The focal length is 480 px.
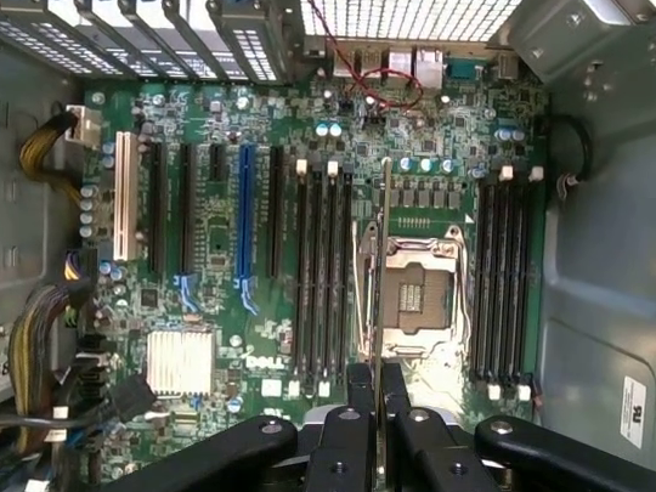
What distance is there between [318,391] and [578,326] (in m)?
0.170

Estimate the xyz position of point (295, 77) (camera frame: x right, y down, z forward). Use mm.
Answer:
(-22, -116, 328)

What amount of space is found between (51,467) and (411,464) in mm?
283

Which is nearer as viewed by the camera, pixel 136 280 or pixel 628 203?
pixel 628 203

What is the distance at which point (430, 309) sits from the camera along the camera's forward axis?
0.330m

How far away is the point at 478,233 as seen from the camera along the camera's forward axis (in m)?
0.326

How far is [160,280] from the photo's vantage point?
1.097ft

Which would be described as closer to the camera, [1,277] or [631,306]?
[631,306]

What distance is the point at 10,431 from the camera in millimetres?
291

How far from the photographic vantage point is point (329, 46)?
301mm

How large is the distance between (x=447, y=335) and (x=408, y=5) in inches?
8.20

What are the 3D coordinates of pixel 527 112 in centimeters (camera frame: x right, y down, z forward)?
(13.8, -9.2, 32.5)

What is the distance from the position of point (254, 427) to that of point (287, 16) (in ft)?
0.750

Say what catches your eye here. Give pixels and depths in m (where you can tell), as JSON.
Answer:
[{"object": "ram", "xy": [385, 249]}, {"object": "CPU socket", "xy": [416, 298], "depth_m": 0.330}]

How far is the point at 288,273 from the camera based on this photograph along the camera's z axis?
33.2cm

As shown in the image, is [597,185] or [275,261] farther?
[275,261]

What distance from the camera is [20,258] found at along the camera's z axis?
282 mm

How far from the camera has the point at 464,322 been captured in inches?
12.95
